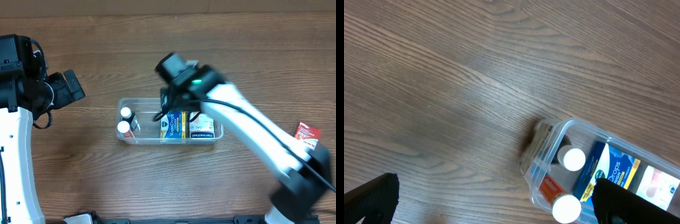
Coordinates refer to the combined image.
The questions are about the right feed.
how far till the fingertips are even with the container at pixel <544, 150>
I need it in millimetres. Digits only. 173
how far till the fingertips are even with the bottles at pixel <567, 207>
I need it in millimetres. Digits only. 91
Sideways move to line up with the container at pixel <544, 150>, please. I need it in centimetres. right: 7.4
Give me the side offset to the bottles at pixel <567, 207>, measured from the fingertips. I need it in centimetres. right: 8.5
